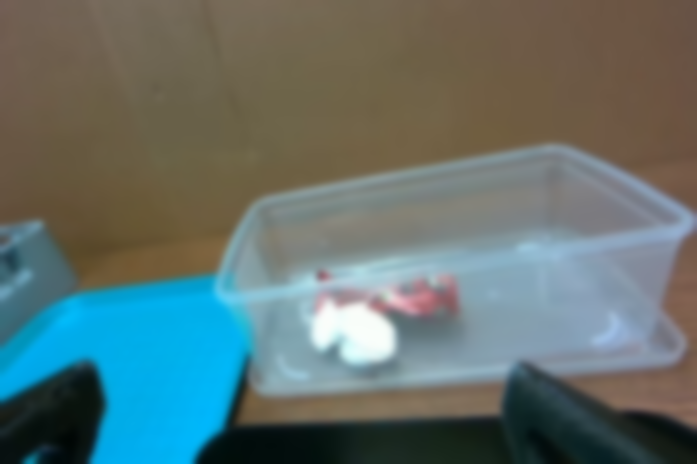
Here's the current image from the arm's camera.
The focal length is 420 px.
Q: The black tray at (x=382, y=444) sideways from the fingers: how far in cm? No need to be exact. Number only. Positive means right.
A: 5
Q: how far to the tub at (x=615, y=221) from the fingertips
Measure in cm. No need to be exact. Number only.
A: 34
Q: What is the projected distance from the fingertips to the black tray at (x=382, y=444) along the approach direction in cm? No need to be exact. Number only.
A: 10
